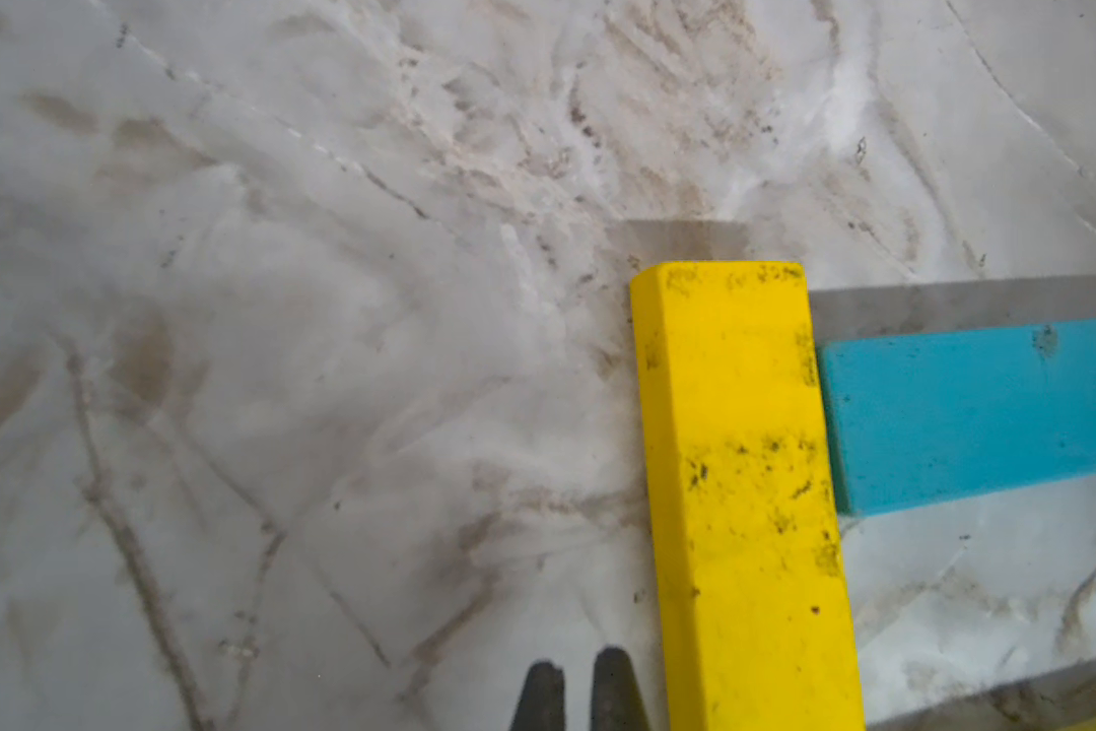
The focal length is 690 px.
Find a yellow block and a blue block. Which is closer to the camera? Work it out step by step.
Yellow block: at (764, 688), depth ≈ 11.0 cm
Blue block: at (961, 414), depth ≈ 13.0 cm
Depths: 11.0 < 13.0
Closer: yellow block
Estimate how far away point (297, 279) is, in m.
0.114
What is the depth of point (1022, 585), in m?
0.145
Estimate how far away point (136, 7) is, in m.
0.114
